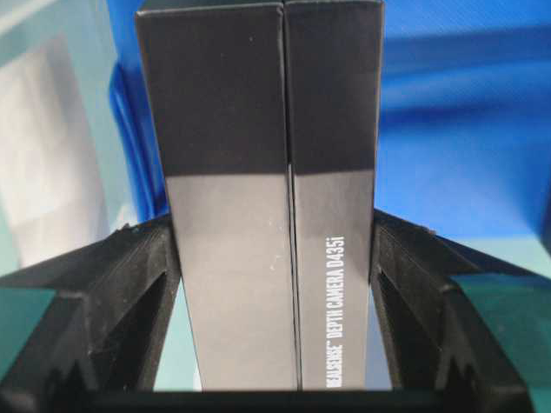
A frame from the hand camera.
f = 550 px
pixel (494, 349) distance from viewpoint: 0.085 m
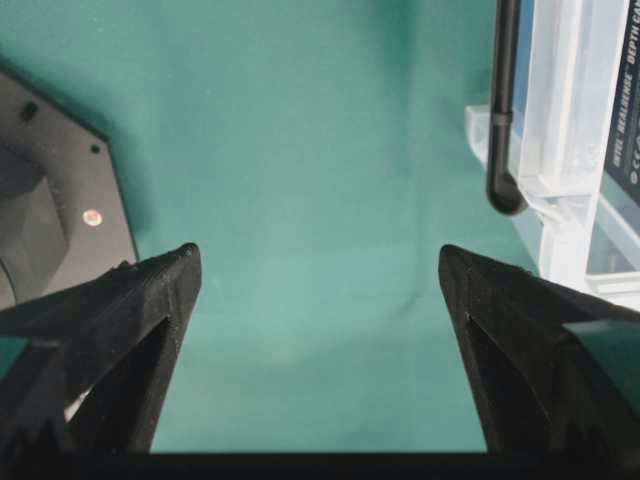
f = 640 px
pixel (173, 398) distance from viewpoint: 0.494 m
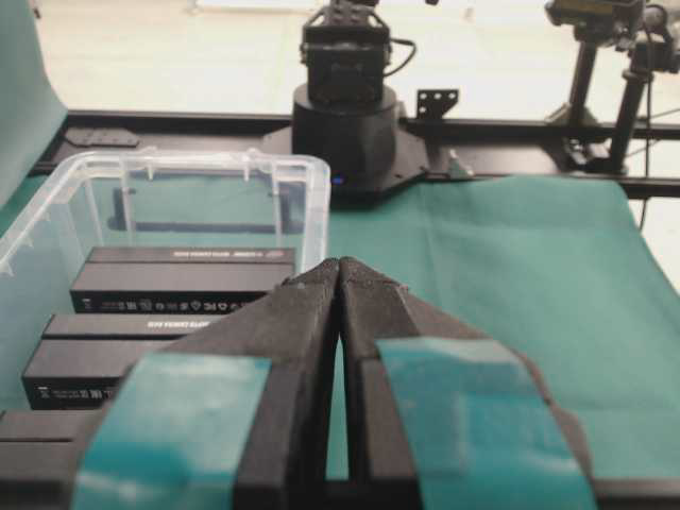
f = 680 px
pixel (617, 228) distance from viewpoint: 0.717 m
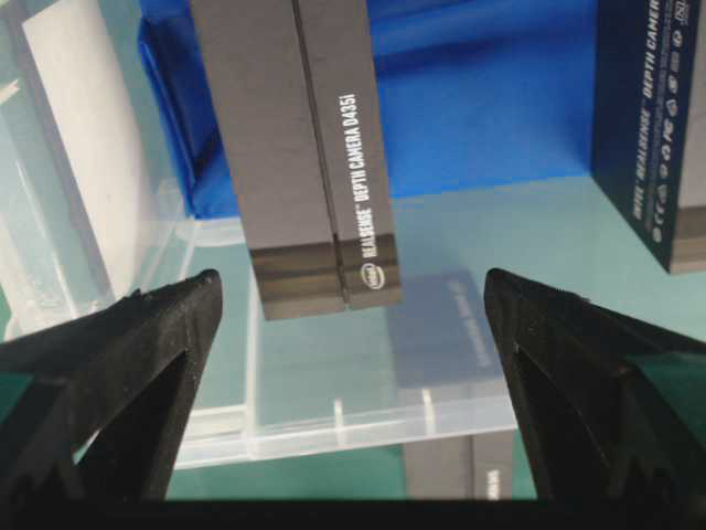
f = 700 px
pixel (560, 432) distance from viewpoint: 0.132 m
